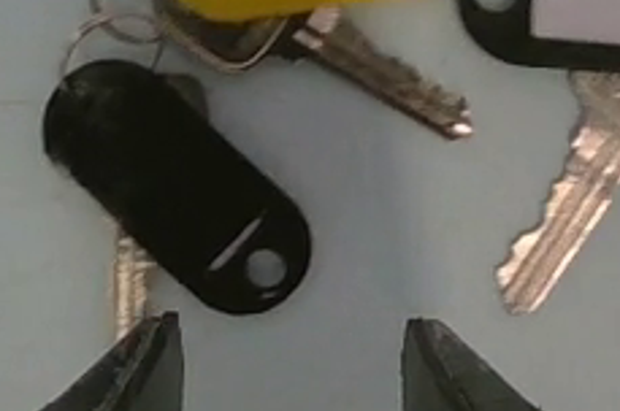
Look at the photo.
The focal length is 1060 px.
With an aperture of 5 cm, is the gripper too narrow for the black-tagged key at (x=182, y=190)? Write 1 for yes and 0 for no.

0

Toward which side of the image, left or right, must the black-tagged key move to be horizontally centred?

right

